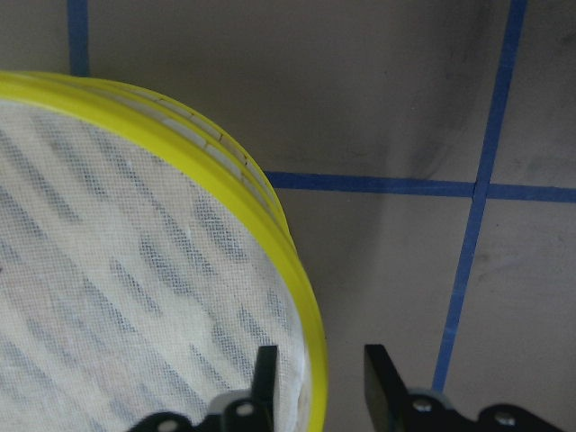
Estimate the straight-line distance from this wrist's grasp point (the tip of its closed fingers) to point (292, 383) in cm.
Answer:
2.0

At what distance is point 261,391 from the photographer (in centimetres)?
12.0

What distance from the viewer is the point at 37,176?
152mm

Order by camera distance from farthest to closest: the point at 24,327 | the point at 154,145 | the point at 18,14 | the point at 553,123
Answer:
1. the point at 553,123
2. the point at 18,14
3. the point at 24,327
4. the point at 154,145

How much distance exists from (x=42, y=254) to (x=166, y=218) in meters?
0.050

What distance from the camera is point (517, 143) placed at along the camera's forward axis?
265 millimetres

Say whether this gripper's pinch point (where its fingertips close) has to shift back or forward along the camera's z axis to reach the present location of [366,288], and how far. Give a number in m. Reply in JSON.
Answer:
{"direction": "forward", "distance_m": 0.120}

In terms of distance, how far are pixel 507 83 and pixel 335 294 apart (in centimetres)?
17.0

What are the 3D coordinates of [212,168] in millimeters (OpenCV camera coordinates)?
(-24, -13, 125)

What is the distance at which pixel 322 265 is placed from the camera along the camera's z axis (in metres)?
0.271

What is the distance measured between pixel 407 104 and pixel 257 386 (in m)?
0.188

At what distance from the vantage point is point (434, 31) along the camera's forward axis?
0.238m

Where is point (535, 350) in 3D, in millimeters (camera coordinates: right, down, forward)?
(184, 104, 315)

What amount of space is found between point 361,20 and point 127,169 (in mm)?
155

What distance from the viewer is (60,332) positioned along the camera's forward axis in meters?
0.169

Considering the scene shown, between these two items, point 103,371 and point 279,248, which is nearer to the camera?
point 279,248

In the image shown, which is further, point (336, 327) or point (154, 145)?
point (336, 327)

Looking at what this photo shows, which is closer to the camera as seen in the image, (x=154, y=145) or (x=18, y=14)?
(x=154, y=145)

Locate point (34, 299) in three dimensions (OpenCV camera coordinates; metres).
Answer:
(-0.103, 0.034, 0.165)

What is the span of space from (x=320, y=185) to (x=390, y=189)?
0.045 meters

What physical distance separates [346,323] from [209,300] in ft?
0.453

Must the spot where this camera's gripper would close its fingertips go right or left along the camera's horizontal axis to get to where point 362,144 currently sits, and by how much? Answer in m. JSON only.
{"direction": "right", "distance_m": 0.031}

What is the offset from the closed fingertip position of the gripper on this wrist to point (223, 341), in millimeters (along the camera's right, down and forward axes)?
(-41, -4, 21)

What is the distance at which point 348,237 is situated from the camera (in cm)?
26.8

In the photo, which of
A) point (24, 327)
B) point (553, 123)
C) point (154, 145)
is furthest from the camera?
point (553, 123)

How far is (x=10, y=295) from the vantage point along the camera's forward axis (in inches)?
6.41

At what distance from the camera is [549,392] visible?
0.329 meters
